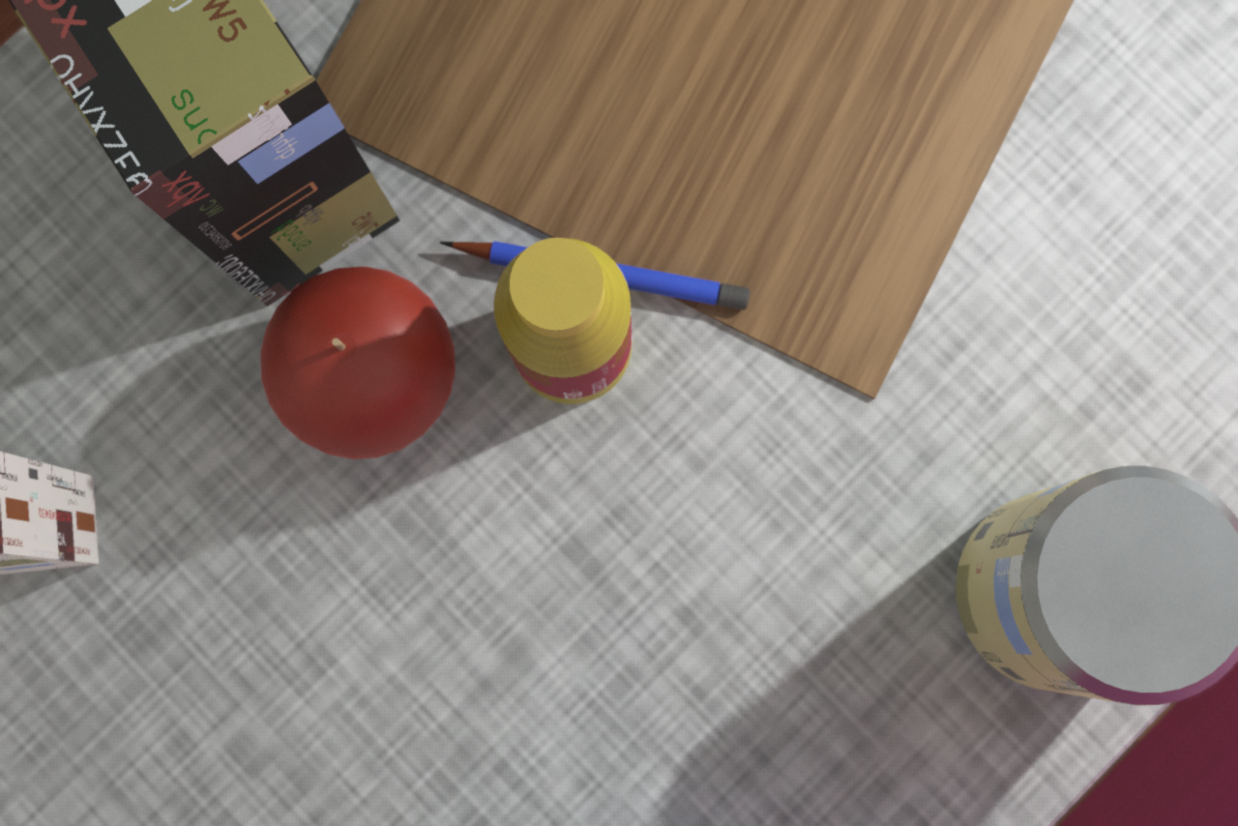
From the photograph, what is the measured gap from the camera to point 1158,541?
1.567ft

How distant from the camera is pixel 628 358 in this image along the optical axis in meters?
0.583

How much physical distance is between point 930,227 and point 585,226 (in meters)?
0.134

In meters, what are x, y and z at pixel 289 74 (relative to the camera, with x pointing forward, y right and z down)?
(0.446, -0.095, -0.097)

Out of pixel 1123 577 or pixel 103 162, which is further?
pixel 103 162

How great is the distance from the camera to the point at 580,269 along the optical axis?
0.492m

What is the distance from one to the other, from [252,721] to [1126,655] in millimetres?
315

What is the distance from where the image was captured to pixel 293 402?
54.2cm

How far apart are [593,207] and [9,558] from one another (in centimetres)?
24.9

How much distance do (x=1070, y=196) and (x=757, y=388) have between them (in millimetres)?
144

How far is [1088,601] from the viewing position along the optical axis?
475 mm

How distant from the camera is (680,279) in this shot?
592 millimetres

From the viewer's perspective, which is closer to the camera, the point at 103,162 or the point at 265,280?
the point at 265,280

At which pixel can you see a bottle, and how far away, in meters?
(565, 319), 0.490 meters

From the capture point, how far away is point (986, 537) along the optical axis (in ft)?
1.809

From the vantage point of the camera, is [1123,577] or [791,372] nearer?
[1123,577]

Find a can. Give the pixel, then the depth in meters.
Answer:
(1106, 587), 0.476 meters

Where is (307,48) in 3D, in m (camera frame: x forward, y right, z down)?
(0.618, -0.124, -0.145)

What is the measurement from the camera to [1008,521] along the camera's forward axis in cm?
52.9
